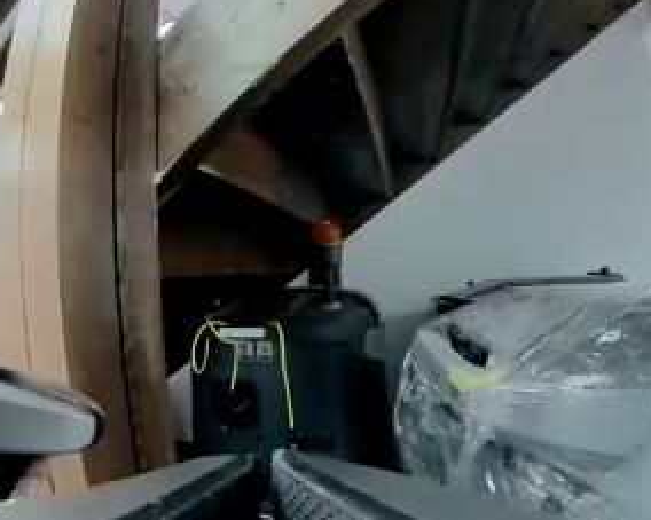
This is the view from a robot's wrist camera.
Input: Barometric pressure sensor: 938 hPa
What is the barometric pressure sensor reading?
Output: The barometric pressure sensor reads 938 hPa.
Input: Do you think the point at 179,90 or the spot seen at 273,356 is closer to the camera?
Output: point at 179,90
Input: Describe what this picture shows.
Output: A gripper points toward a space under a wooden staircase, where a black piece of equipment with a yellow cord stands beside a pale object wrapped in clear plastic.
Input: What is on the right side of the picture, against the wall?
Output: A pale object wrapped in clear plastic
Input: how far between the point at 546,360 and the spot seen at 273,356
Report lengths in centimeters.
Output: 66.7
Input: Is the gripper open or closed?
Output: The gripper looks closed, or very nearly so.
